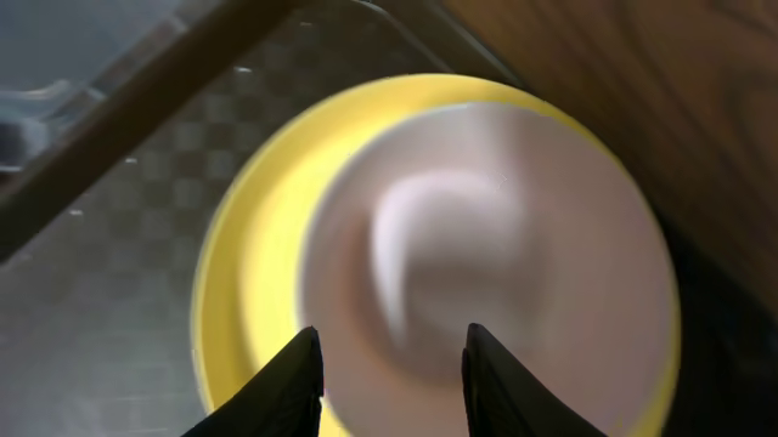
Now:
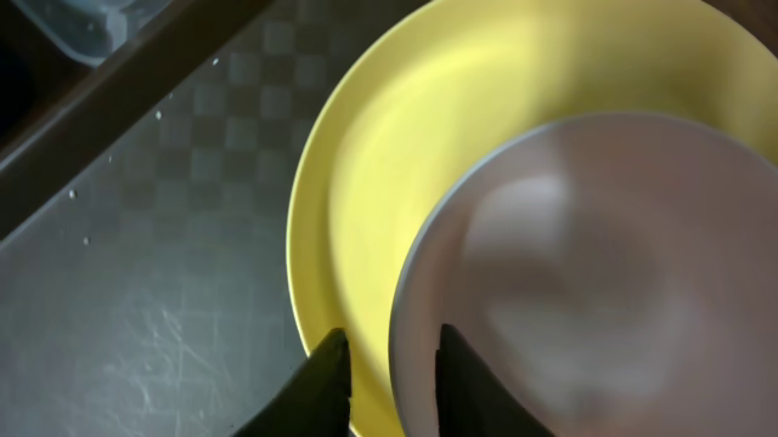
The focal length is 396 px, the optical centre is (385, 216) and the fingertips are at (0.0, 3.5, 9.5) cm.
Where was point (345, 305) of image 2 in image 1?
[253, 363]
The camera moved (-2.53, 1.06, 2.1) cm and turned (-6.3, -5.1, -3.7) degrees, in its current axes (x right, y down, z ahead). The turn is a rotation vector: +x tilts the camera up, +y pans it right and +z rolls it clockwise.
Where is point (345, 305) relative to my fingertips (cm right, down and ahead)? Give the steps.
Same point in image 1: (253, 363)
Lens distortion: small
With the camera's turn undone = (253, 363) rotated by (6.3, 5.1, 3.7) degrees = (287, 305)
Shift in x = 287 - 345 = -58 px
Pixels from centre = 287 - 385 = -98 px
Depth = (focal length * move right - pixels from centre * move ahead) / shift = (396 * (-2.53) - (-98) * 2.1) / (-58) = (-1001.88 - (-205.8)) / (-58) = -796.08 / (-58) = 13.7 cm
Right of the camera = (x - centre x) * depth / focal length = (345 - 385) * 13.7 / 396 = -1.4 cm
Down from the camera = (y - centre y) * depth / focal length = (305 - 216) * 13.7 / 396 = 3.1 cm
From the fingertips = (right, down, depth) - fingertips = (-1.4, 3.1, 13.7) - (0.0, 3.5, 9.5) = (-1.4, -0.4, 4.2) cm
Between the fingers? no
